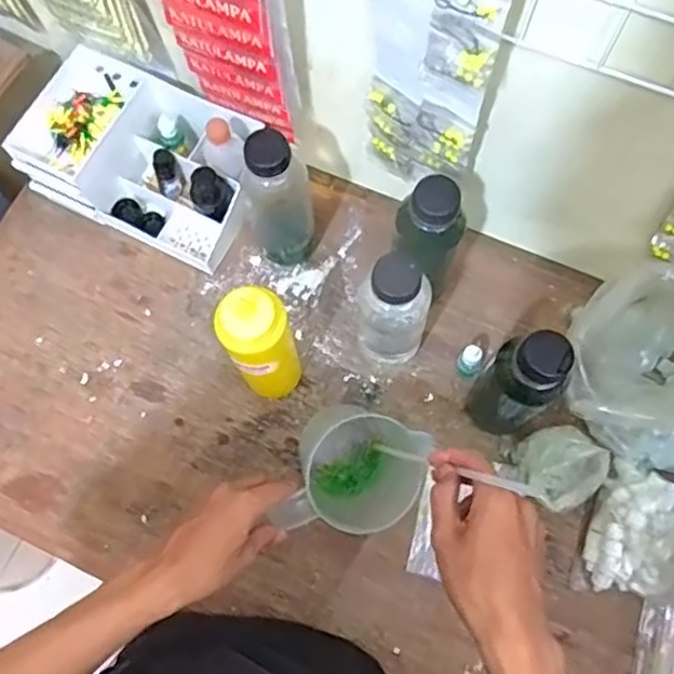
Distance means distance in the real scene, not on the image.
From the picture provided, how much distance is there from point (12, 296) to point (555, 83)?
58.8 centimetres

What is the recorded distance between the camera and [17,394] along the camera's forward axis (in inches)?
27.56

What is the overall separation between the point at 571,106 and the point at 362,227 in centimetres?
27.4

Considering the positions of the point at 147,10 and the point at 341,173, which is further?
the point at 341,173

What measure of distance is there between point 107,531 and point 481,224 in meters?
0.501

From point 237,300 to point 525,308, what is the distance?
33.7cm

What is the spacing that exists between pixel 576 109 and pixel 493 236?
0.214 m

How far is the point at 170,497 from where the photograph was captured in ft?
2.195

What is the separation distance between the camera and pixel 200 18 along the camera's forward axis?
1.746 ft

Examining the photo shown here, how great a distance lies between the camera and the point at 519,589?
0.408m

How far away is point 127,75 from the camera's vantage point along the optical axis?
71.3 centimetres

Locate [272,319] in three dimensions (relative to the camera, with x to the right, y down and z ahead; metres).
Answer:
(-0.051, -0.014, 0.532)

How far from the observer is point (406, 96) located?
54.8cm

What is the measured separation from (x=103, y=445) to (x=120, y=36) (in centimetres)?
39.7

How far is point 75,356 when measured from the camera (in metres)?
0.717

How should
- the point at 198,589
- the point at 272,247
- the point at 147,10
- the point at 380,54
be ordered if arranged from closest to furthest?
the point at 198,589
the point at 380,54
the point at 147,10
the point at 272,247

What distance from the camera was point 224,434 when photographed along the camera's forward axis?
68.5cm

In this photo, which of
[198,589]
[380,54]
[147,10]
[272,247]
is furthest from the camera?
[272,247]

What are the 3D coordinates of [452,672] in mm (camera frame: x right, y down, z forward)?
(105, 307, 609)

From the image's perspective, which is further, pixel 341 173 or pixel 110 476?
pixel 341 173

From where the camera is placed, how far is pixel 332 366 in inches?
27.58

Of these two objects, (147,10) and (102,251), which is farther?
(102,251)

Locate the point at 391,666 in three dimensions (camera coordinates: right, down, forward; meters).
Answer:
(0.050, 0.305, 0.616)
